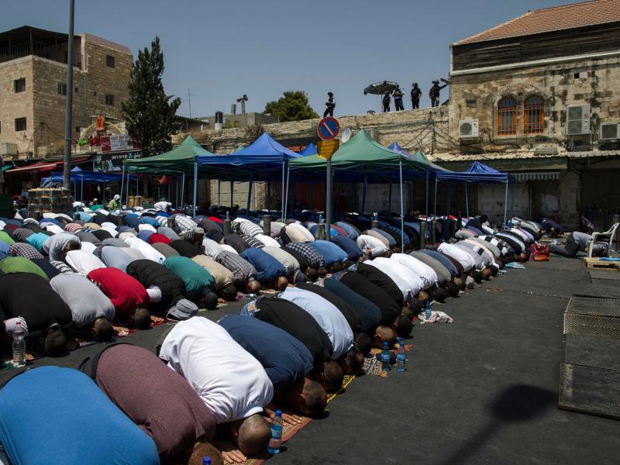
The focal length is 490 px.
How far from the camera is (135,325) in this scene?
6247 millimetres

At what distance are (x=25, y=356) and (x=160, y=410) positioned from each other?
282 centimetres

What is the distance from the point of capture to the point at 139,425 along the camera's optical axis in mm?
2939

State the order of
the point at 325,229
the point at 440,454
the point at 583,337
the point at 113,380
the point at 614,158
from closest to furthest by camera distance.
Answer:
the point at 113,380 → the point at 440,454 → the point at 583,337 → the point at 325,229 → the point at 614,158

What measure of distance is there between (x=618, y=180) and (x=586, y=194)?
3.97ft

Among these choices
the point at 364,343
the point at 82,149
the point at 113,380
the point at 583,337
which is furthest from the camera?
the point at 82,149

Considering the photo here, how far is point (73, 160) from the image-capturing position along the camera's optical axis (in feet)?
94.0

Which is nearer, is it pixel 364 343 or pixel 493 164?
pixel 364 343

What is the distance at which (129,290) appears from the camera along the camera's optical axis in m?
6.17

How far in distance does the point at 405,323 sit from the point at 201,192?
942 inches

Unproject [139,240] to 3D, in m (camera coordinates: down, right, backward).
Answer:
(0.15, -3.08, -8.83)

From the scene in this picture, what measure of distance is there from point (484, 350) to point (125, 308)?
4466 mm

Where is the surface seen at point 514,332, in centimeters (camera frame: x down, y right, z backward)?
(138, 280, -688)

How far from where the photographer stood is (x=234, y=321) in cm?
426

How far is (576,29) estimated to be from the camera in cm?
2074

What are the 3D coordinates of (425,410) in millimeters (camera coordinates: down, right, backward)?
(1578, 1018, -4427)

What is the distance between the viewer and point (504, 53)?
22.2 metres

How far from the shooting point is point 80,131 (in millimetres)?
33723

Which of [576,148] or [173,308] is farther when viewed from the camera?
[576,148]

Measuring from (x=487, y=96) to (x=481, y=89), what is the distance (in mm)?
425

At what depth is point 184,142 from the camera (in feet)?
54.7

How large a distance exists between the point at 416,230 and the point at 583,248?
519cm

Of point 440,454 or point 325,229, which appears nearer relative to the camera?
point 440,454
